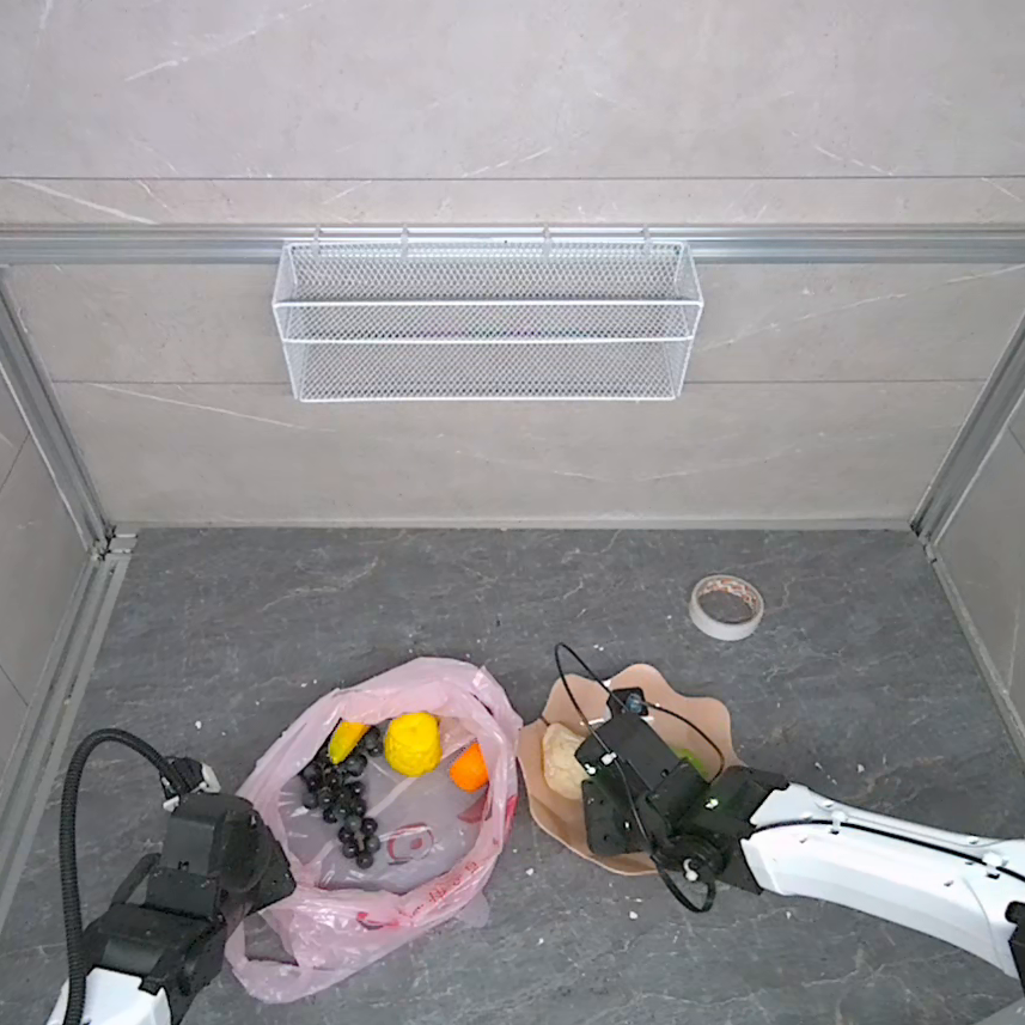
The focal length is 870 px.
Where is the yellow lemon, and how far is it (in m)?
(413, 743), 0.950 m
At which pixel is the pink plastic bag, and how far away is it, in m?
(440, 847), 0.930 m
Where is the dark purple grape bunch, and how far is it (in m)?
(336, 789), 0.937 m
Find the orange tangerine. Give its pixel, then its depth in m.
(469, 770), 0.938 m
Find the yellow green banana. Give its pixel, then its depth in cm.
(346, 737), 90.5 cm
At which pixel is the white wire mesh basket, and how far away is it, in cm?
(353, 337), 89.4 cm
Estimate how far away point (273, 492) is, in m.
1.224
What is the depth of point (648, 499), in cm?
122.6
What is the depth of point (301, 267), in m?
0.924
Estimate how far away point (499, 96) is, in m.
0.827
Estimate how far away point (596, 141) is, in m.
0.860
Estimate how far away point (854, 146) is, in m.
0.870
